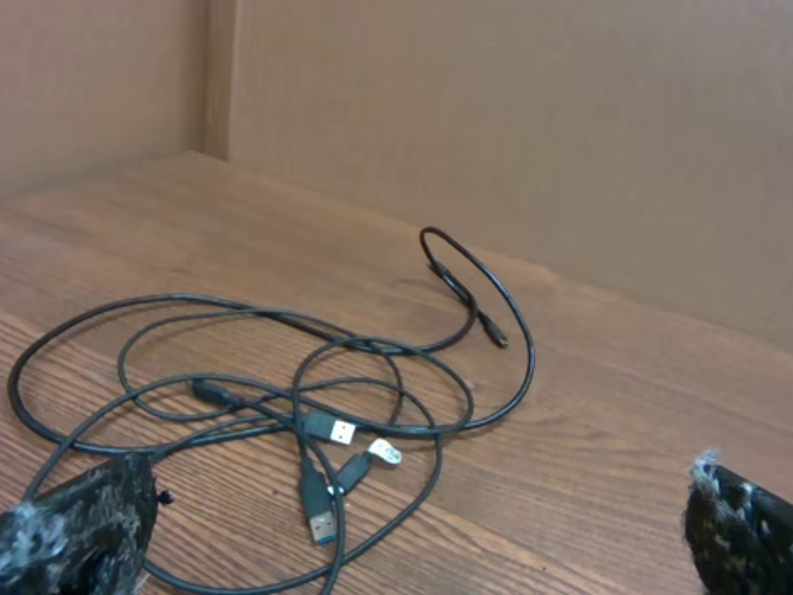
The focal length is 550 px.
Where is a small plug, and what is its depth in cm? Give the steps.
Location: (324, 427)
Edges: (303, 420), (353, 436)
Apparent span = √((353 − 303)² + (436 − 420)²) = 52 px
Real span ≈ 3.2 cm
Distance = focal length × real span ÷ apparent span = 550 × 3.2 ÷ 52 = 33.8 cm
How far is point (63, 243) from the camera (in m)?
0.466
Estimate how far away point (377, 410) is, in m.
0.366
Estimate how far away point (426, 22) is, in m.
0.573
